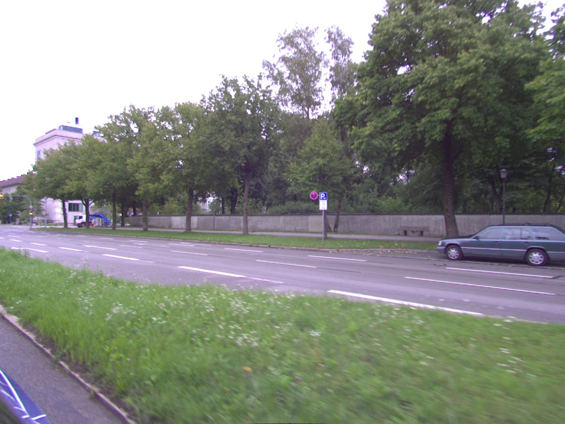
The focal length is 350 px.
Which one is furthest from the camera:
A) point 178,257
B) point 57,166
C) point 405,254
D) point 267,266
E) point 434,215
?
point 57,166

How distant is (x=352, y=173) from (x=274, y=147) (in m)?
6.25

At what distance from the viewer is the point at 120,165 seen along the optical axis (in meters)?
35.8

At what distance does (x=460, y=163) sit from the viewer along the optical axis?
21226 millimetres

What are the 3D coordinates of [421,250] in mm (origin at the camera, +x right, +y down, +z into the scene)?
(6766, 1834, 17008)

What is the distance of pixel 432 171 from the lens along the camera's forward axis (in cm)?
3462

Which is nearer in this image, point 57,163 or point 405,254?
point 405,254

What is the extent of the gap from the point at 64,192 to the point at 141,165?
19.5 m

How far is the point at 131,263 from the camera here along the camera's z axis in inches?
485

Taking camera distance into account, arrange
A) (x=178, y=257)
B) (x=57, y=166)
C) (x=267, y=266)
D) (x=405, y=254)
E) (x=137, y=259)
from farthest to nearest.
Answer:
(x=57, y=166)
(x=405, y=254)
(x=178, y=257)
(x=137, y=259)
(x=267, y=266)

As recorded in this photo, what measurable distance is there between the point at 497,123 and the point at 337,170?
1054 centimetres

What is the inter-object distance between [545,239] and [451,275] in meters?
6.52

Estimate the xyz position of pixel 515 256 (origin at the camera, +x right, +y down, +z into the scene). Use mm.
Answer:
(8556, 1576, 12772)

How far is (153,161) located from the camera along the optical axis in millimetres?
30458

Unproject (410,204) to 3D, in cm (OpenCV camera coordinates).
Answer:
(1158, -64, 3154)

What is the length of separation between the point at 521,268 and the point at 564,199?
58.6ft

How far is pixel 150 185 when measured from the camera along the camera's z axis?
35470 mm

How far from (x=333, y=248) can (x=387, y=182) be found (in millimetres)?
26922

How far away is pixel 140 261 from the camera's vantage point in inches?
514

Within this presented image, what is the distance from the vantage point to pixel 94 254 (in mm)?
15780

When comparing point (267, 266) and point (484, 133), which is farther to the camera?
point (484, 133)

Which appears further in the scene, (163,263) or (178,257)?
(178,257)

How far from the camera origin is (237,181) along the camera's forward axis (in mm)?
35275
